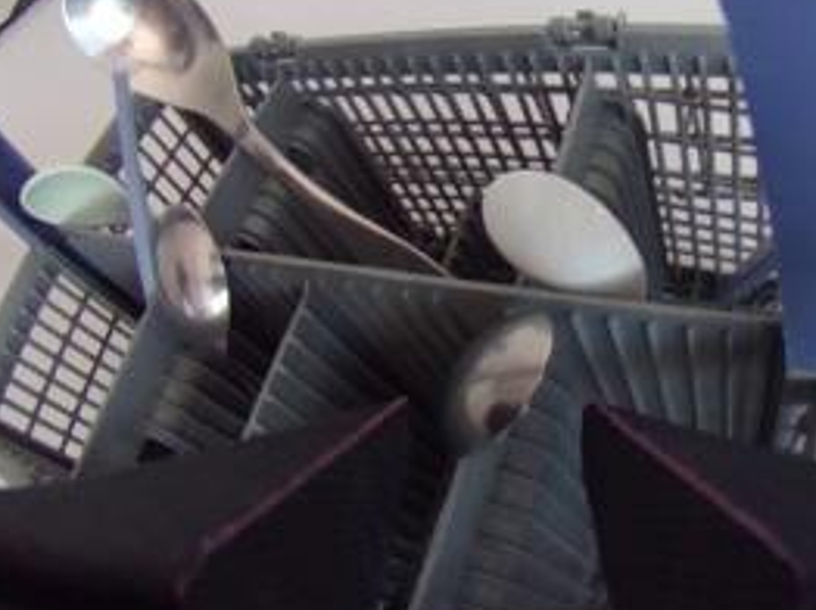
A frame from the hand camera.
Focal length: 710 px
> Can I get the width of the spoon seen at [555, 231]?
0.7 in
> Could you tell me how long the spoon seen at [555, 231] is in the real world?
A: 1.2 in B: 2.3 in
A
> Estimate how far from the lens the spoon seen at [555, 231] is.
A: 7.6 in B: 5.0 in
B
